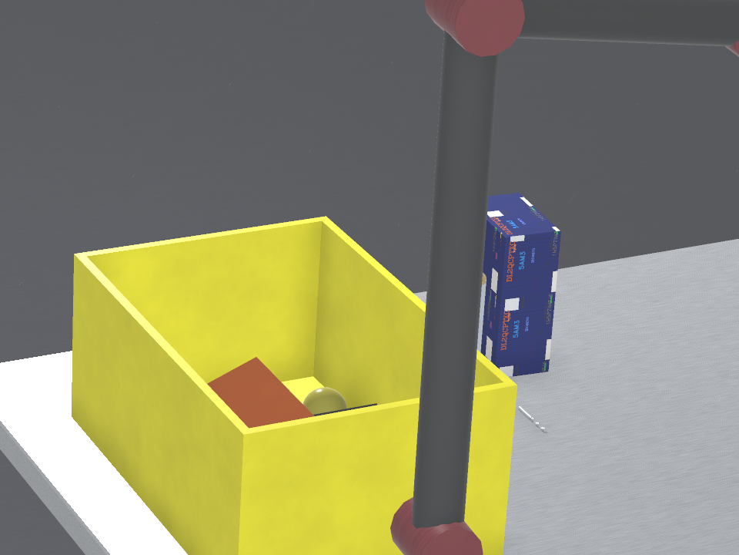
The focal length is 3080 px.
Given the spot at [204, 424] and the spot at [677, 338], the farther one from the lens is the spot at [677, 338].
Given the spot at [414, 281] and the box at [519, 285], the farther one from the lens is the spot at [414, 281].
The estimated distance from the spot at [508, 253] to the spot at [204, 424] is 0.5 metres.
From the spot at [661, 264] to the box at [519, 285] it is 0.4 metres.
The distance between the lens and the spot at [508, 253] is 3.0 metres.
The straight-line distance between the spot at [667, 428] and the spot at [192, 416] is 0.5 metres.
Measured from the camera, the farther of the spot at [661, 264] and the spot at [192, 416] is the spot at [661, 264].
